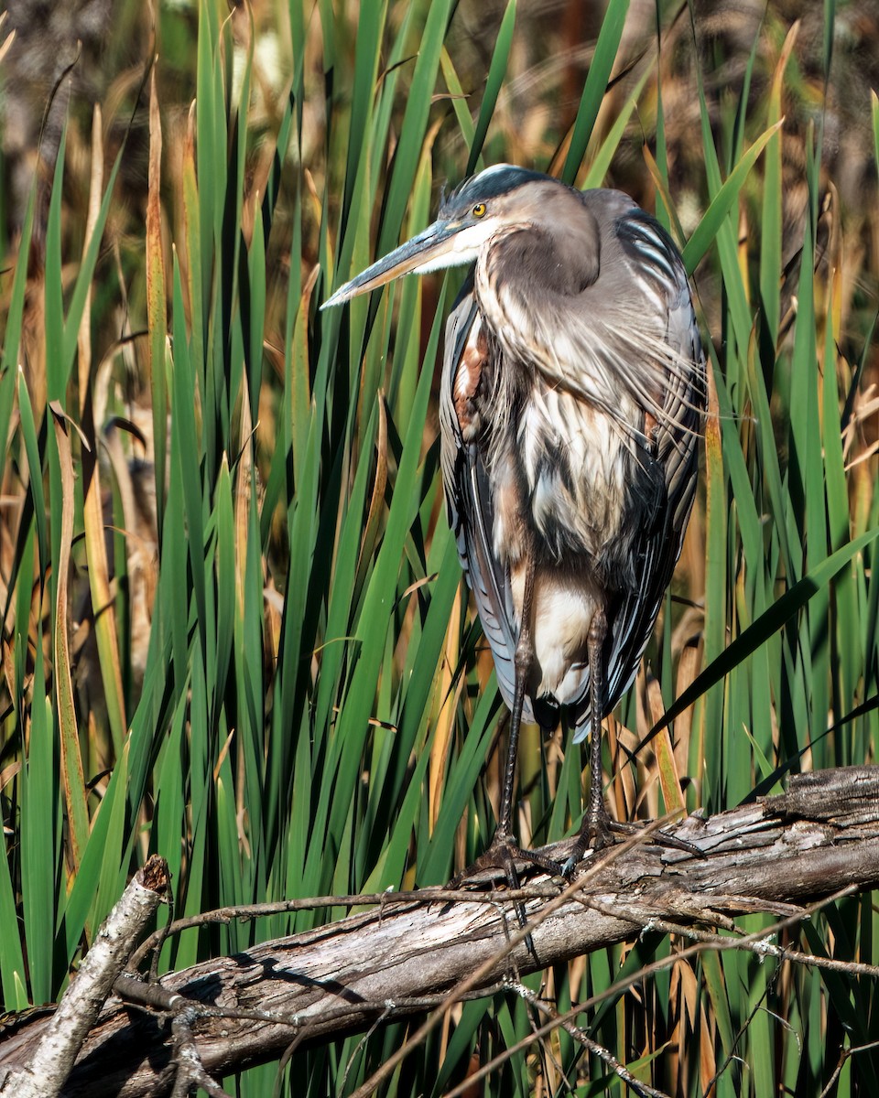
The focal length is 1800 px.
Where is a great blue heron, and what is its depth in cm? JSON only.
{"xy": [559, 439], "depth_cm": 180.2}
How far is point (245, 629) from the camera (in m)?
1.418
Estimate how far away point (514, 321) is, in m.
1.706
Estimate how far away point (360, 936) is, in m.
1.346
